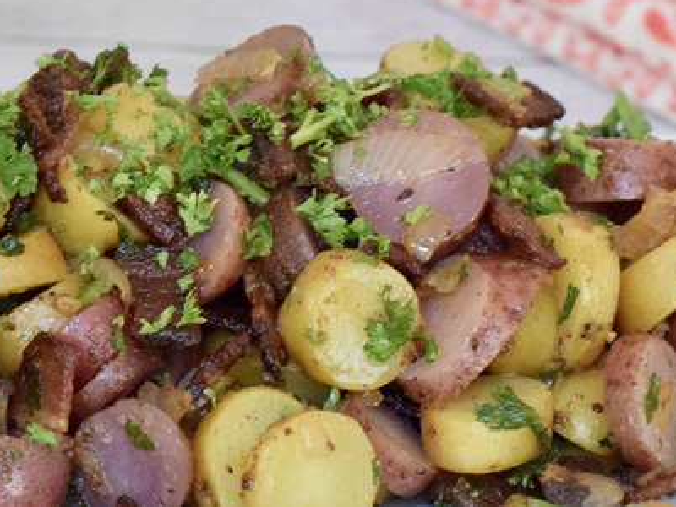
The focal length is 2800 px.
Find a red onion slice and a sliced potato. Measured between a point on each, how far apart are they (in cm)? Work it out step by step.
Red onion slice: pixel (416, 179), depth ~ 57.5 cm
Sliced potato: pixel (583, 286), depth ~ 57.4 cm
Difference across the image ~ 4.1 cm
Depth difference = 57.5 - 57.4 = 0.1 cm
Distance = sqrt(difference across the image**2 + depth difference**2) = sqrt(4.1**2 + 0.1**2) = 4.1 cm
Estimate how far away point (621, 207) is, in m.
0.616
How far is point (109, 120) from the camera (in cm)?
58.2
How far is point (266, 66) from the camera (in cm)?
60.9
